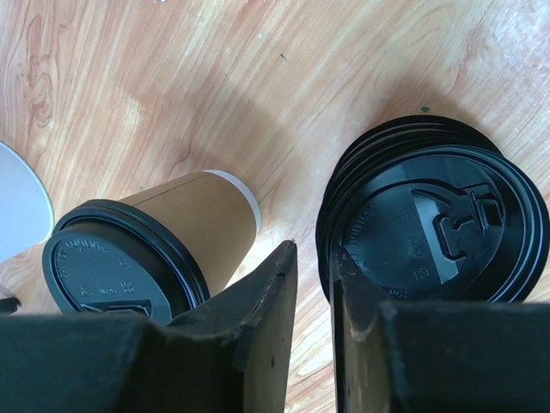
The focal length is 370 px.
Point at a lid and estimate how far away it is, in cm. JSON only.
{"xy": [119, 266], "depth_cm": 16.2}
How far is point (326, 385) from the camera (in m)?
0.307
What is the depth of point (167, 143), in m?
0.250
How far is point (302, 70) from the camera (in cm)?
20.1
